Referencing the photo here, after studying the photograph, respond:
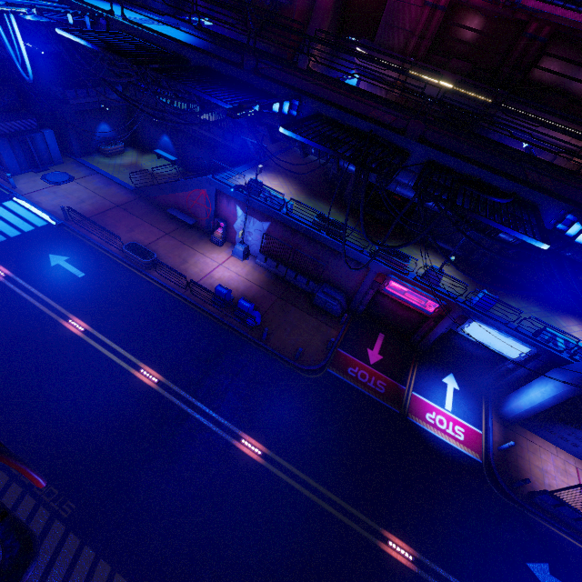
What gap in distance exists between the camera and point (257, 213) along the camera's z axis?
66.5 ft

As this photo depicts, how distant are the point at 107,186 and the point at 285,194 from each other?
15.4 m

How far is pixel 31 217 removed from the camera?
20359mm

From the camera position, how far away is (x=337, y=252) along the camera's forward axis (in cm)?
1902

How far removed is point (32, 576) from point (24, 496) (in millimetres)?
2555

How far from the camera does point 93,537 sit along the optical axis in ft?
34.2

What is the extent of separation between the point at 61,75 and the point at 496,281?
37581mm

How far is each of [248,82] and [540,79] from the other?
16.0 m

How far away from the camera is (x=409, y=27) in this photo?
1593 centimetres

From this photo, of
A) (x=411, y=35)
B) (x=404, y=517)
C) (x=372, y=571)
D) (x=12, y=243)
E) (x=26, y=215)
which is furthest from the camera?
(x=26, y=215)

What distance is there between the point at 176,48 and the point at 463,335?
67.3ft

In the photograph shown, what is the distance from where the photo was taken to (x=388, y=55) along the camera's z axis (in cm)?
988

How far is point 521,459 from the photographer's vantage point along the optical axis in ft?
53.0

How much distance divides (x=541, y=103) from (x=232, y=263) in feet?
65.8

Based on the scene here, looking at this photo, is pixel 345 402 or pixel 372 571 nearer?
pixel 372 571

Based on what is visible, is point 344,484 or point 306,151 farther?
point 344,484

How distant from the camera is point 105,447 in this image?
40.4ft

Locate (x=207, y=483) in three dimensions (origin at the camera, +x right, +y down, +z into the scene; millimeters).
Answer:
(-3514, 8122, 12289)

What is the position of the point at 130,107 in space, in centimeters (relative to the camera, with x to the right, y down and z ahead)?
(-1549, -1768, 2808)

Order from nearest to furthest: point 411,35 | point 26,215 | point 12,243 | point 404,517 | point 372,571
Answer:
point 372,571
point 404,517
point 411,35
point 12,243
point 26,215

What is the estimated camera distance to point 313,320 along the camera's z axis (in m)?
19.6

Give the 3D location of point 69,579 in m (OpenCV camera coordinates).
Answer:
(-7.33, 9.56, 9.63)

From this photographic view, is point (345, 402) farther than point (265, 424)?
Yes
